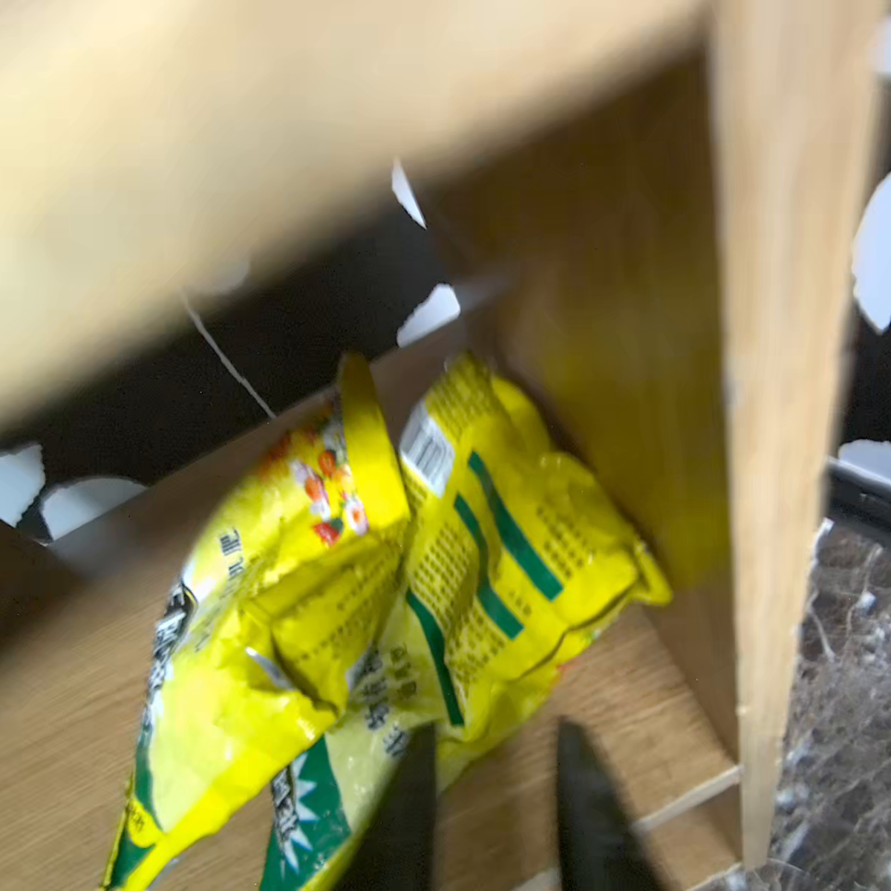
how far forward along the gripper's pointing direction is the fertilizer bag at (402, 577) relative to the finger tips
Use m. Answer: 0.047
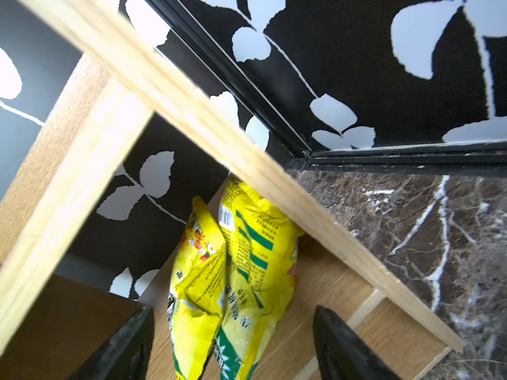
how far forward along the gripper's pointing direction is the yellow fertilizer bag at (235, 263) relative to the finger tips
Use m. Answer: 0.049
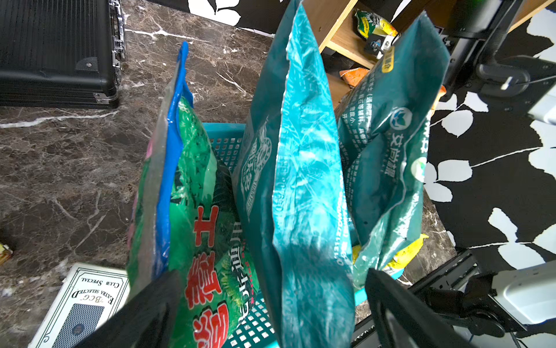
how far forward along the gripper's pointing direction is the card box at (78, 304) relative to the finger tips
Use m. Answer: 0.063
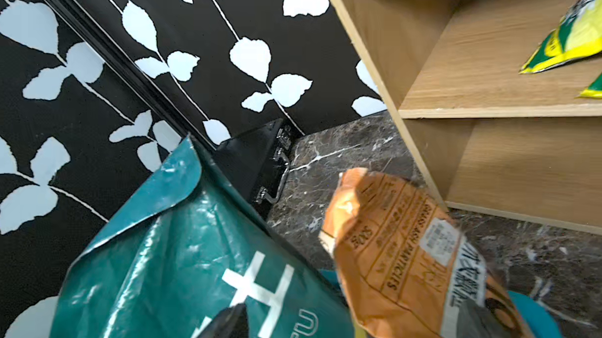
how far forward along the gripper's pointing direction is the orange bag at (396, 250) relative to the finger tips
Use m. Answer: 0.071
